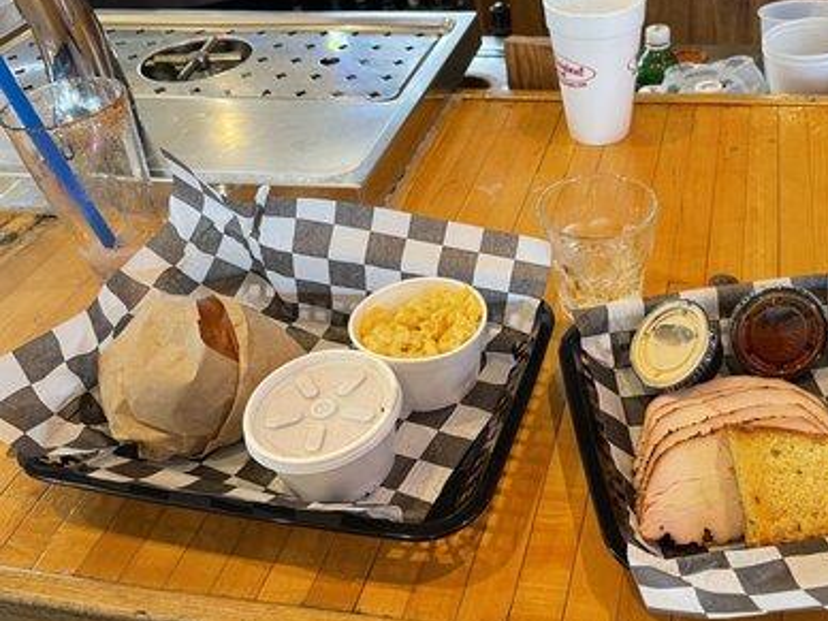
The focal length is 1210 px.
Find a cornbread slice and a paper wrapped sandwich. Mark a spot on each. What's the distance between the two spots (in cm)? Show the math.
Cornbread slice: pixel (807, 485), depth ≈ 68.1 cm
Paper wrapped sandwich: pixel (186, 374), depth ≈ 74.2 cm
Difference across the image ≈ 37.3 cm
Depth difference = 74.2 - 68.1 = 6.1 cm
Distance = √(difference across the image² + depth difference²) = √(37.3² + 6.1²) = 37.8 cm
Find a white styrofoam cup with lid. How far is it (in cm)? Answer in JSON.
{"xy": [596, 54], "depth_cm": 103.8}
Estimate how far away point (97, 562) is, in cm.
73.6
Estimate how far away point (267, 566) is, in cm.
72.4
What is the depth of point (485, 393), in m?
0.81
